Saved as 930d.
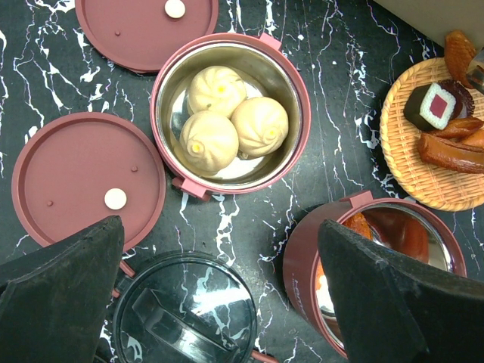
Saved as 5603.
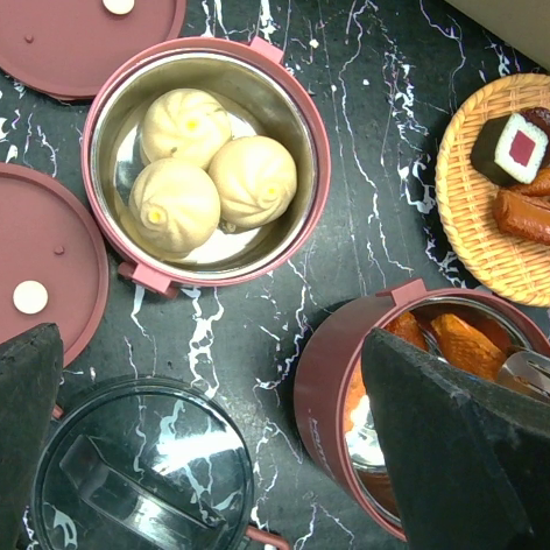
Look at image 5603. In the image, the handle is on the left.
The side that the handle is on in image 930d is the left.
